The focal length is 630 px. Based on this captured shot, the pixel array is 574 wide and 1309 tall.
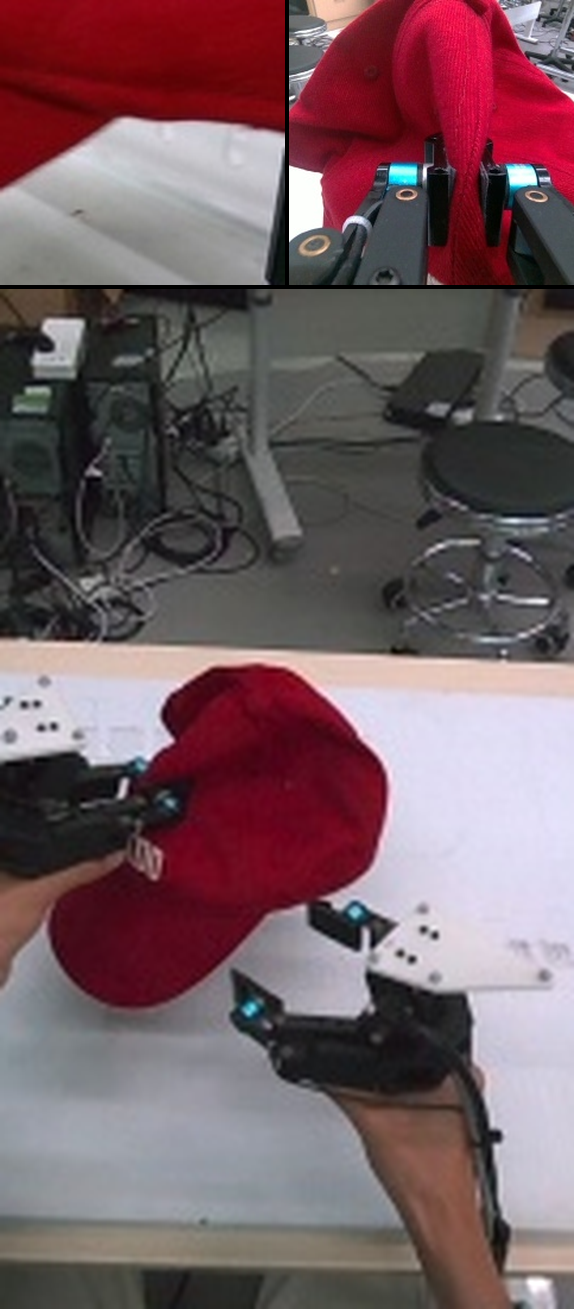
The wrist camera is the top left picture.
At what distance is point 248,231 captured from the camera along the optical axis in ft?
1.028

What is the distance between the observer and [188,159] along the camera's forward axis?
0.369 meters

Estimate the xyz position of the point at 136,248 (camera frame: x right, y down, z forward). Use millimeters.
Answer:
(-4, 50, 300)

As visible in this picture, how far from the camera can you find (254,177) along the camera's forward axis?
354mm

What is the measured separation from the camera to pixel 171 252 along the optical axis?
0.300 metres

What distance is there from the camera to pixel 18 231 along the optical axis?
311 millimetres

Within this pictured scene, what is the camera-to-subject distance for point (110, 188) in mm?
345

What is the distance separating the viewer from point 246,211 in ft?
1.071

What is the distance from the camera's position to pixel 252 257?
0.976ft

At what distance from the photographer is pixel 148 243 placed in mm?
305
